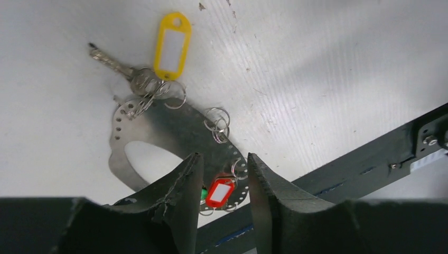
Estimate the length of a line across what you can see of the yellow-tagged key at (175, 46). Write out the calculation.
Actual size ≈ 2.2 cm
Edge pixels: (157, 43), (187, 49)
Size in pixels = √((187 − 157)² + (49 − 43)²) = 31 px
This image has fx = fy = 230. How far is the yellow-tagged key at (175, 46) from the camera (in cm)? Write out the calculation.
Distance = focal length × actual size / size in pixels = 230 × 2.2 / 31 = 16.3 cm
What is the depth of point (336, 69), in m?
0.211
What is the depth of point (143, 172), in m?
0.232
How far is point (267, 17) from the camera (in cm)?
17.1
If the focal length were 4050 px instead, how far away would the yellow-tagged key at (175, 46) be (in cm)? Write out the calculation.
Distance = focal length × actual size / size in pixels = 4050 × 2.2 / 31 = 287.4 cm
